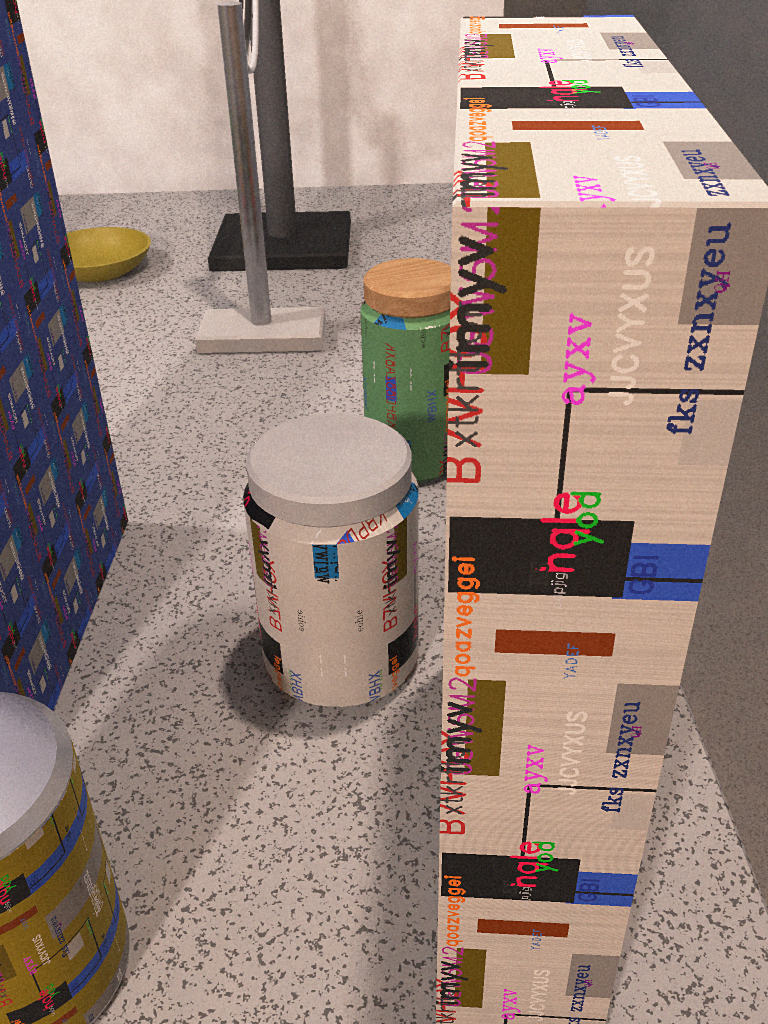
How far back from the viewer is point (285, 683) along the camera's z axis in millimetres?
456

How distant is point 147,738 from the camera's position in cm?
44.7

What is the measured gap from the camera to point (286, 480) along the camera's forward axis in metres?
0.400

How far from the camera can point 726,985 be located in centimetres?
34.8

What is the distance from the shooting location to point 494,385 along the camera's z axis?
0.185 metres

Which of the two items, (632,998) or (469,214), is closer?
(469,214)

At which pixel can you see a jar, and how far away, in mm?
(334, 557), 401 mm

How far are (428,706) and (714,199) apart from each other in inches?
13.02

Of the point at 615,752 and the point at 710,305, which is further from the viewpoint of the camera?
the point at 615,752

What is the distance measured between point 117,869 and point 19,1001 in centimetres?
8.5

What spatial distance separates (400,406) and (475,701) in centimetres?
35.6

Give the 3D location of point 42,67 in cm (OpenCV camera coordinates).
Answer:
(-35.6, -46.3, 101.8)

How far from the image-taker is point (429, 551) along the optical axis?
555 mm

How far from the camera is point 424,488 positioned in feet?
1.991

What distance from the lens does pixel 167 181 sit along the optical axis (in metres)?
1.090

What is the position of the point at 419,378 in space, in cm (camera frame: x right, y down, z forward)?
(2.0, -7.7, 56.3)

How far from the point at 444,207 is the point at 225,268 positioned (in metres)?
0.268

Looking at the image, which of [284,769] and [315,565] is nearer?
[315,565]
